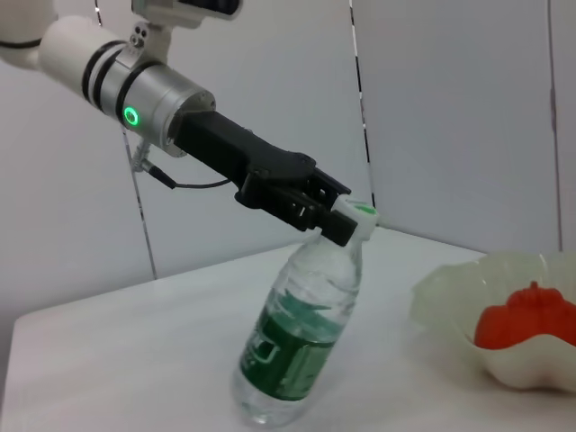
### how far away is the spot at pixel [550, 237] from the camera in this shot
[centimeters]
64

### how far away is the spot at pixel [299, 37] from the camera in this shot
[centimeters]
88

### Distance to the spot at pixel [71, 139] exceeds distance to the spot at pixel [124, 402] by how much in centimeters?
30

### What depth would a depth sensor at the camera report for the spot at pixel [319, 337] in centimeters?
37

